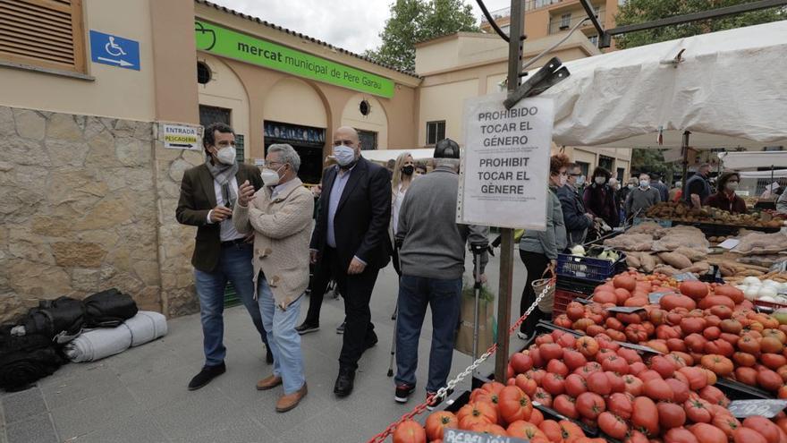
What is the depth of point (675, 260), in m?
3.686
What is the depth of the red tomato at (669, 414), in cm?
138.3
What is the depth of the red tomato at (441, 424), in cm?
140.6
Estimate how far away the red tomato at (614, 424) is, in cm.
138.7
